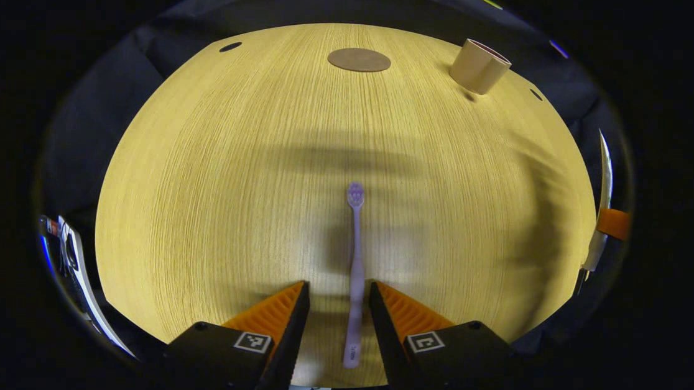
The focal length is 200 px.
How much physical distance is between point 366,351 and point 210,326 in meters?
0.122

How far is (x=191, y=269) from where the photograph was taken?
129mm

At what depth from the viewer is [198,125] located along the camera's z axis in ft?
0.574

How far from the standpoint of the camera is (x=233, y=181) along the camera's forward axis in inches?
6.16

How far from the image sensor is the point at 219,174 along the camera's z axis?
0.157 m

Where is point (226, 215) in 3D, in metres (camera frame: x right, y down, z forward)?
(-0.103, 0.018, 0.147)

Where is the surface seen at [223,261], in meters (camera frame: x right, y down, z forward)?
(-0.104, 0.062, 0.135)

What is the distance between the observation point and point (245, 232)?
0.144m

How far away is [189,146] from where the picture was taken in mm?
166

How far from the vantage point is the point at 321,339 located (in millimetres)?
119

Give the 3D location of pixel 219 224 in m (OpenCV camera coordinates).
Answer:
(-0.109, 0.027, 0.144)

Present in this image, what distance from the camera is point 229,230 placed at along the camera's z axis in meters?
0.143

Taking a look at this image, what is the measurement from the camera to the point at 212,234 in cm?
14.1
